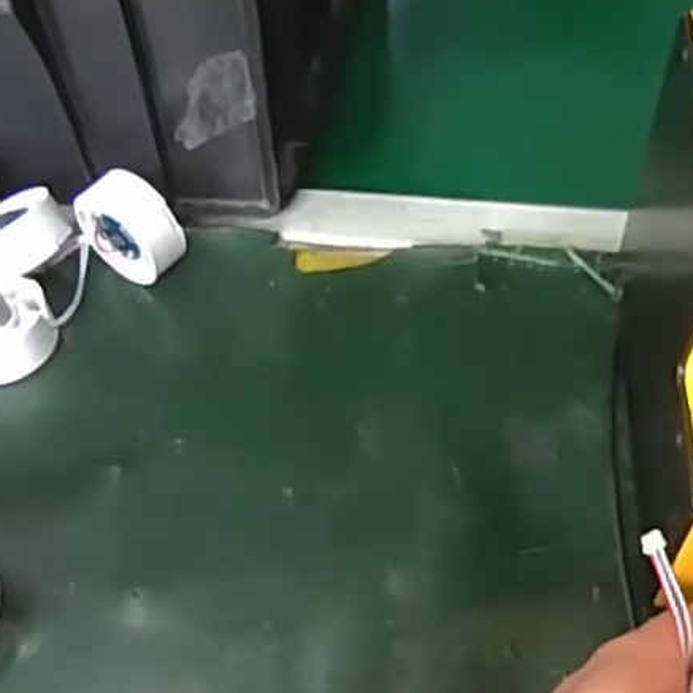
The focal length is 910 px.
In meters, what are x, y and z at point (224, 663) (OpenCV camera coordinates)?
(-0.047, 0.122, 0.343)

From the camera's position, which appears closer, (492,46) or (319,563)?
(319,563)

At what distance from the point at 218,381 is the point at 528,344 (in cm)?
15.3

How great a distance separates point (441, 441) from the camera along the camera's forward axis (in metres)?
0.41

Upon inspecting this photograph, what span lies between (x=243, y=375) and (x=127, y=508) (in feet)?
0.30

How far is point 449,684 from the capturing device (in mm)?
332

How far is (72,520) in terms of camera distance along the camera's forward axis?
39.0 centimetres

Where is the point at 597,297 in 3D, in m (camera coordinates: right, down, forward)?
(0.125, -0.024, 0.462)

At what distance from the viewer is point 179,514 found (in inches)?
15.57

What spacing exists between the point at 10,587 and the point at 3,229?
0.20 m

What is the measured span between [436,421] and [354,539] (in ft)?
0.24

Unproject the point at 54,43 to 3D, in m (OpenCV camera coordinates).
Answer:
(-0.144, -0.148, 0.459)

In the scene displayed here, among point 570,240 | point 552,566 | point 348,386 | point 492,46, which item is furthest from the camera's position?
point 492,46

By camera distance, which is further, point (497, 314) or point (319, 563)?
point (497, 314)

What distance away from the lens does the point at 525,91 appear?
1.10 m

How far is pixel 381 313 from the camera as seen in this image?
46.7 centimetres

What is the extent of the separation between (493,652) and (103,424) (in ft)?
0.69

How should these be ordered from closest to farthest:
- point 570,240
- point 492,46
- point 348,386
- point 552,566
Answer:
point 552,566
point 348,386
point 570,240
point 492,46

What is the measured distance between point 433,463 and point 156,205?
18.9 cm

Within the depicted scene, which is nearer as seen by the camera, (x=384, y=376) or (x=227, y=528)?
(x=227, y=528)

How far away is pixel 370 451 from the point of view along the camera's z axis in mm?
415

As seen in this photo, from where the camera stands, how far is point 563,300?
0.46 meters

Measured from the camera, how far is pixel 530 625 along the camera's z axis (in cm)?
35.0
